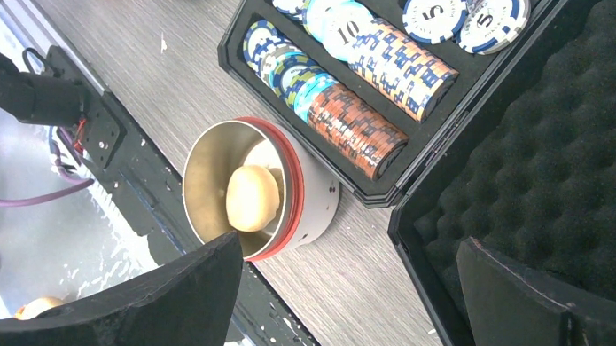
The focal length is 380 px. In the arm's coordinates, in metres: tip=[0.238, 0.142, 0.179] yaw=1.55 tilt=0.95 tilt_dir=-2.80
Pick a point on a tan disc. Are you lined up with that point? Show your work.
Tan disc: at (252, 199)
Spot straight below the gripper: (427, 224)
Error right in the picture ~ -0.151 m
Error up in the picture ~ 0.016 m
Picture right, in the arm's axes = (cos(yaw), sin(yaw)) = (cos(1.55), sin(1.55)) = (0.021, 1.000)
Picture up, in the arm's axes = (-sin(yaw), cos(yaw)) = (-1.000, 0.021)
Move = error right * picture right + error up * picture up = -0.151 * (0.021, 1.000) + 0.016 * (-1.000, 0.021) = (-0.019, -0.151) m
New position = tip + move = (0.238, 0.142) + (-0.019, -0.151) = (0.219, -0.009) m
Distance to move = sqrt((-0.019)**2 + (-0.151)**2) = 0.152 m
Lined up (within 0.02 m)? 0.152 >= 0.02, so no
